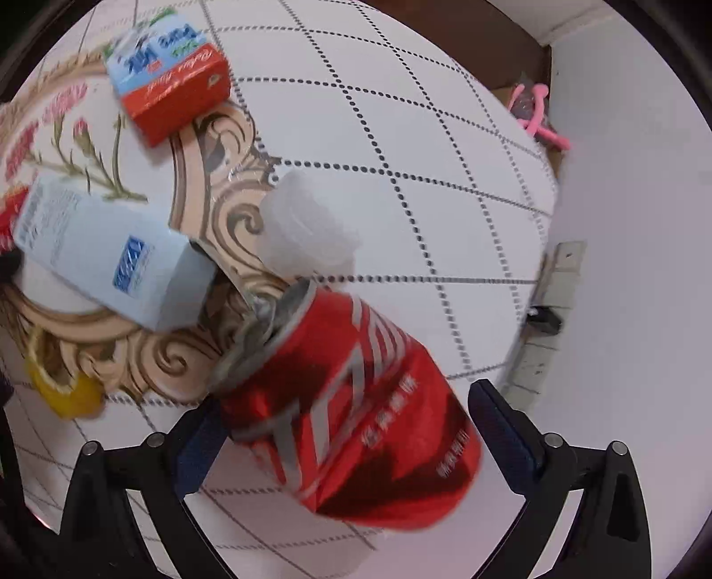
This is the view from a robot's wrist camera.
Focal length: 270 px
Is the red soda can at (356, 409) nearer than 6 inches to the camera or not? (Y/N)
Y
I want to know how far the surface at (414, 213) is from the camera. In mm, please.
146 millimetres
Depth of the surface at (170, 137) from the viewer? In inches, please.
4 inches
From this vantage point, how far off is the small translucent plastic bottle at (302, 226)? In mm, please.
127 millimetres
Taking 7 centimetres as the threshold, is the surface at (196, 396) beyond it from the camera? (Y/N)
Y
